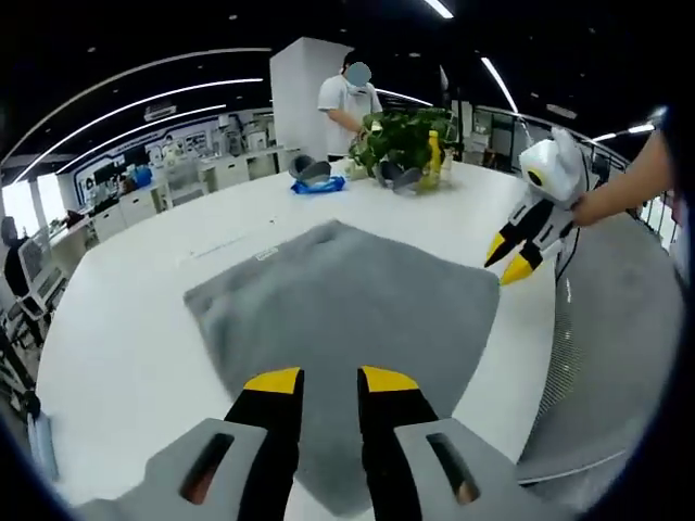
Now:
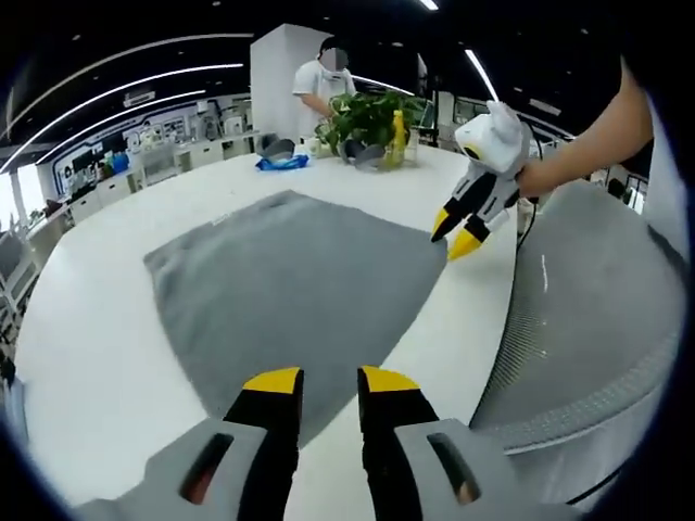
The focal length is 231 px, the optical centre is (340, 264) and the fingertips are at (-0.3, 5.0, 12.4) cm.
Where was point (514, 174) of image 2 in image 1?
[571, 203]
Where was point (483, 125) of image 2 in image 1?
[548, 151]
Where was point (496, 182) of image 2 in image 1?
[553, 210]
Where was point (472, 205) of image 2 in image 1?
[529, 232]
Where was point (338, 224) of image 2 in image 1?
[392, 261]
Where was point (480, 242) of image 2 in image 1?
[532, 269]
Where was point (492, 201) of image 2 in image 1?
[548, 229]
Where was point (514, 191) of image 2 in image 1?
[569, 221]
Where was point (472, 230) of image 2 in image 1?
[527, 256]
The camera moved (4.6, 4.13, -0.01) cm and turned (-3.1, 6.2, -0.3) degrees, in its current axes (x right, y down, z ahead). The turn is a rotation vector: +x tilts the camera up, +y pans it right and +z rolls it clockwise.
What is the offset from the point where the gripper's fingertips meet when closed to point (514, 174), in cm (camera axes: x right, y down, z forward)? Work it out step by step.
In image 1: (571, 203)
Lens distortion: too large to triangulate
Depth ~ 19.1 cm
Right of the camera ~ 19.7 cm
Down from the camera ~ -10.3 cm
From the fingertips = (right, down, depth) - fingertips = (19.7, -10.3, 19.1) - (-0.3, 5.0, 12.4) = (20.0, -15.3, 6.7) cm
Between the fingers? no
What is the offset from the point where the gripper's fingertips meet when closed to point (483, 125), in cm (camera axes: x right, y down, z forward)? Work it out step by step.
In image 1: (548, 151)
Lens distortion: too large to triangulate
Depth ~ 18.1 cm
Right of the camera ~ 15.7 cm
Down from the camera ~ -15.3 cm
From the fingertips = (right, down, depth) - fingertips = (15.7, -15.3, 18.1) - (-0.3, 5.0, 12.4) = (16.0, -20.3, 5.7) cm
Between the fingers? no
